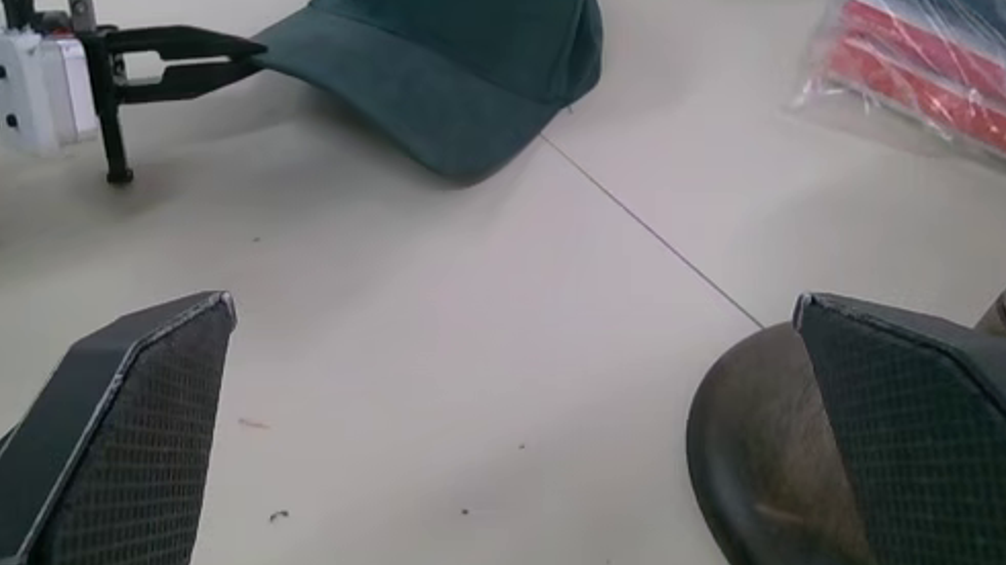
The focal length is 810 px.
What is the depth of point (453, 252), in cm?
39.5
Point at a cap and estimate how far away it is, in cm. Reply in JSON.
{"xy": [453, 15], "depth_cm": 43.9}
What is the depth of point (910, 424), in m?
0.079
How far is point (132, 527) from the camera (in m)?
0.070
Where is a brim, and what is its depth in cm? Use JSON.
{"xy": [447, 117], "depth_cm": 43.0}
